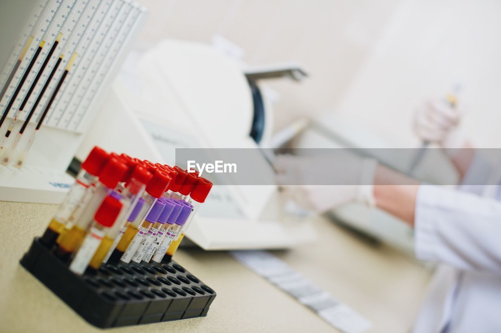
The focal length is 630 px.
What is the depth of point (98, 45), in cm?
65.8
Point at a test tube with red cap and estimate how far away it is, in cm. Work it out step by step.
Pixel: (125, 212)
Endpoints: (94, 268), (145, 168)
Size in the image = √((145 − 94)² + (268 − 168)²) = 112 px
Physical size ≈ 9.2 cm
Distance = focal length × physical size ÷ size in the image = 630 × 9.2 ÷ 112 = 51.8 cm
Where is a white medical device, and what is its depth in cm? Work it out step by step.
Pixel: (199, 120)
Endpoints: (139, 56), (283, 246)
Size in the image = √((283 − 139)² + (246 − 56)²) = 238 px
Physical size ≈ 33.0 cm
Distance = focal length × physical size ÷ size in the image = 630 × 33.0 ÷ 238 = 87.4 cm
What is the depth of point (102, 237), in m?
0.512
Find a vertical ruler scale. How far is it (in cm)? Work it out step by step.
Pixel: (107, 64)
Endpoints: (71, 129), (139, 6)
Size in the image = √((139 − 71)² + (129 − 6)²) = 141 px
Physical size ≈ 15.2 cm
Distance = focal length × physical size ÷ size in the image = 630 × 15.2 ÷ 141 = 67.9 cm
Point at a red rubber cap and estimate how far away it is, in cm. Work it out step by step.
Pixel: (112, 173)
Endpoints: (105, 185), (119, 161)
Size in the image = √((119 − 105)² + (185 − 161)²) = 28 px
Physical size ≈ 2.3 cm
Distance = focal length × physical size ÷ size in the image = 630 × 2.3 ÷ 28 = 51.8 cm
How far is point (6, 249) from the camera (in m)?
0.528
